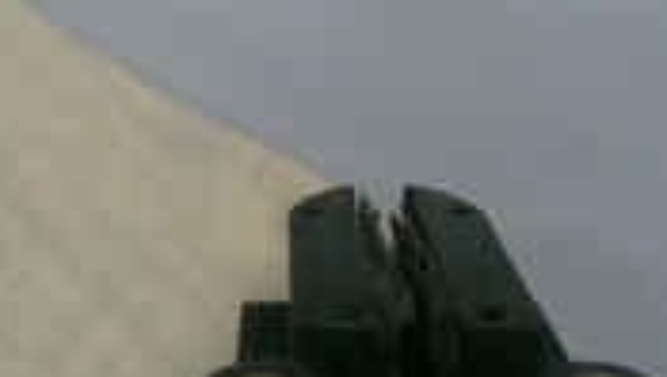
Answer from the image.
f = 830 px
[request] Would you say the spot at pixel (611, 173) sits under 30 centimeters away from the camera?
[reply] Yes.
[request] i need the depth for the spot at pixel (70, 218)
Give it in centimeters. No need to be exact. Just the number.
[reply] 13
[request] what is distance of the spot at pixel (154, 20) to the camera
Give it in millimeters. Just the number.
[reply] 167
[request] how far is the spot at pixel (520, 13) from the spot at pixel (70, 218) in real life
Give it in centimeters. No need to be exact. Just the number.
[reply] 9
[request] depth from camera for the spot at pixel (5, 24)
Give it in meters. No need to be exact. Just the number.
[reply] 0.17
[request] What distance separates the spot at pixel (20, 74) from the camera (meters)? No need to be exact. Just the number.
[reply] 0.16
